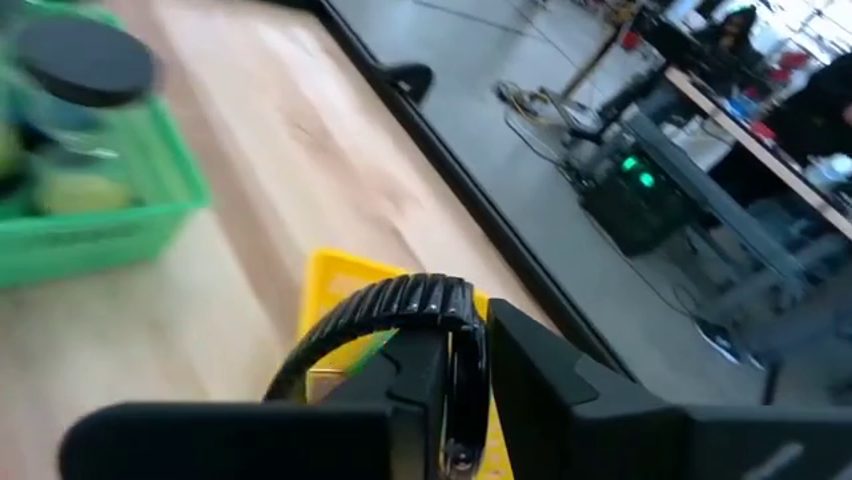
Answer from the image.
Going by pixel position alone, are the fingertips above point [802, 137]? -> No.
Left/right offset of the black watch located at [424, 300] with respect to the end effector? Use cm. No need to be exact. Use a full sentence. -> The sideways correction needed to align the end effector with the black watch located at [424, 300] is 1 cm left.
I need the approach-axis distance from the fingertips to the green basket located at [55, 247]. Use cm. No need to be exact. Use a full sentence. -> The green basket located at [55, 247] lies ahead of the gripper tips, along the gripper axis, by 8 cm.
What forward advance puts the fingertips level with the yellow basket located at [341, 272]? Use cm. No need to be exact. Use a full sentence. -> In the pointing direction, the distance still to close between the jaws and the yellow basket located at [341, 272] is 11 cm.
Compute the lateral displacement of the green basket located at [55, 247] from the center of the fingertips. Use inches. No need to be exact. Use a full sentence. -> Relative to the jaws, the side-to-side position of the green basket located at [55, 247] is 7 in left.
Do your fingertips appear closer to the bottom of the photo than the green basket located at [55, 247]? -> Yes.
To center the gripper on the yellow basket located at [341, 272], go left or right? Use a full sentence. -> In the photo, the yellow basket located at [341, 272] is found to the left of the gripper.
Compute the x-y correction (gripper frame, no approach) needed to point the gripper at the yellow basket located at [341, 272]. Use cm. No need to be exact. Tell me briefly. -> Go 6 cm left and 4 cm down.
